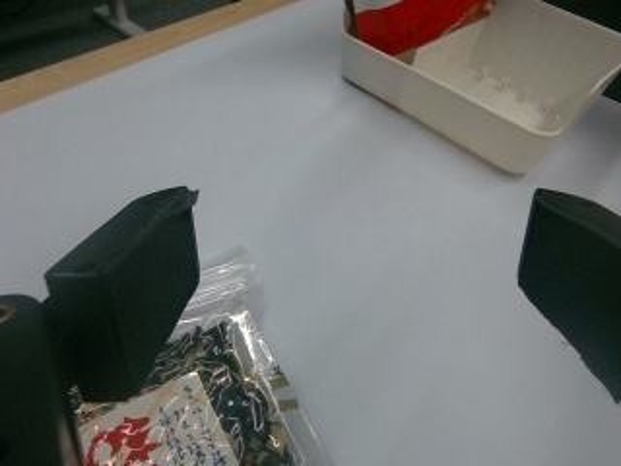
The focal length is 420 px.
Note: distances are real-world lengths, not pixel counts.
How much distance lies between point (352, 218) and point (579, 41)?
277mm

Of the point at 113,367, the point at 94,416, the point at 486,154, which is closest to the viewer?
the point at 113,367

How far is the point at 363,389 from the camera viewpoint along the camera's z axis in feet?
0.760

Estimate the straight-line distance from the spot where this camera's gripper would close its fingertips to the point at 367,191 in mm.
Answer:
229

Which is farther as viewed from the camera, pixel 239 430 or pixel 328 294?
pixel 328 294

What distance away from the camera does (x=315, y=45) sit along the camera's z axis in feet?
1.547

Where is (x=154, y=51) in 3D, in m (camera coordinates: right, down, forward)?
(-0.160, -0.187, 0.441)

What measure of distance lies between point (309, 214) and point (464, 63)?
0.273 metres

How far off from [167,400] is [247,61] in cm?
34.6

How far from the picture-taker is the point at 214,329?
0.776ft

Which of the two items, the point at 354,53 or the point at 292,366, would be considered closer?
the point at 292,366

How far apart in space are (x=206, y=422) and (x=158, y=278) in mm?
147

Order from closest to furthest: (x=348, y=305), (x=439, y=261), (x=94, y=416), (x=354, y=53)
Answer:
(x=94, y=416) → (x=348, y=305) → (x=439, y=261) → (x=354, y=53)

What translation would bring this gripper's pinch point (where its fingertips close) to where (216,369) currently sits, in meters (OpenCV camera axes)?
(-0.059, 0.075, 0.113)

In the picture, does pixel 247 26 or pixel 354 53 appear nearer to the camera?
pixel 354 53

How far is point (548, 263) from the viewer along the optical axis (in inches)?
3.42

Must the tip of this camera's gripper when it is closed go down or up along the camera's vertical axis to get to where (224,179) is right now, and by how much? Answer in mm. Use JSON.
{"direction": "up", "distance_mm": 36}

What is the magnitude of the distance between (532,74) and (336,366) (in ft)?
1.179

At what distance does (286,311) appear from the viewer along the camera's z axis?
25.8 centimetres

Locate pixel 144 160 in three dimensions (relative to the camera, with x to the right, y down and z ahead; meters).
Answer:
(-0.127, -0.056, 0.331)

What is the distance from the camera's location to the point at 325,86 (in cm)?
42.1

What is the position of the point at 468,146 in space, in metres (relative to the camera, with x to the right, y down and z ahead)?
(0.140, -0.076, 0.364)

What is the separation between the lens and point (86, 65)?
421mm

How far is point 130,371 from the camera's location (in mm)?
73

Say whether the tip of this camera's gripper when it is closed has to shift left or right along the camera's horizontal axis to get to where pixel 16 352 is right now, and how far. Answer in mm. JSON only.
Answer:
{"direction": "left", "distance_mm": 50}

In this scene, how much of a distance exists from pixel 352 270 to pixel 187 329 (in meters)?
0.110

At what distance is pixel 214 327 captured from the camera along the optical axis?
23.7cm
